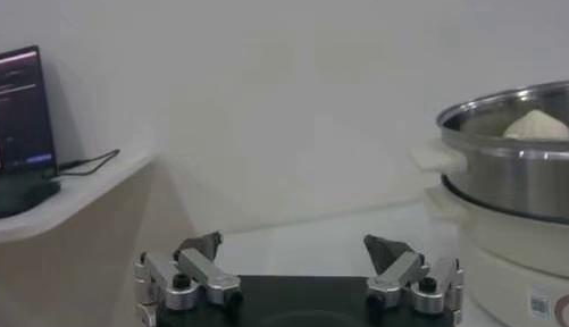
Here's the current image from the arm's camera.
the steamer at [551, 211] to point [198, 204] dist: 62.3 cm.
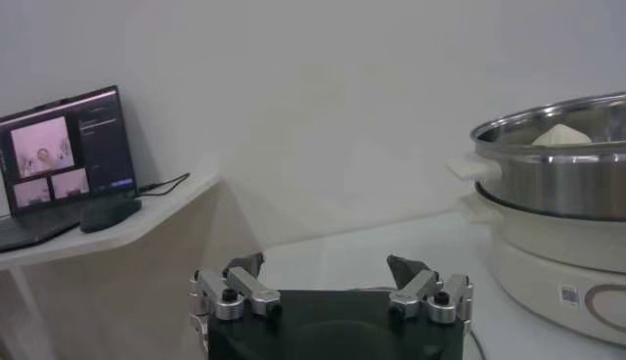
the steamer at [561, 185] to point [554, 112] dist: 23.6 cm.
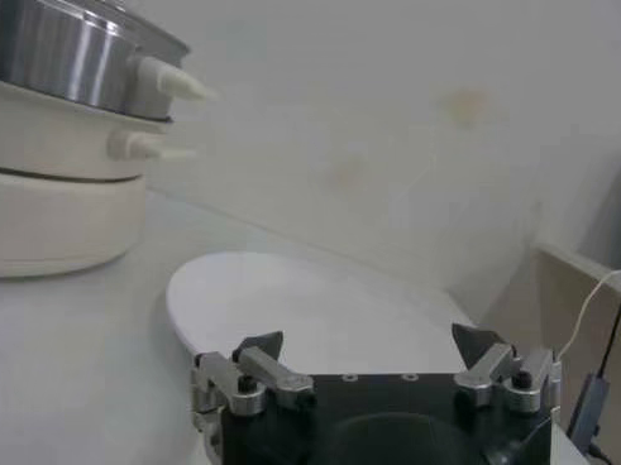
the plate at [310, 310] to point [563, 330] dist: 60.3 cm.
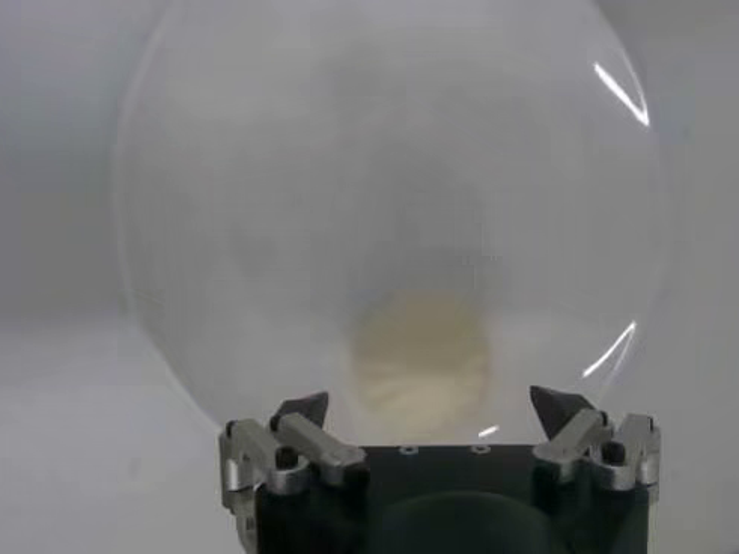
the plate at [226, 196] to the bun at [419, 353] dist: 13.8 cm.
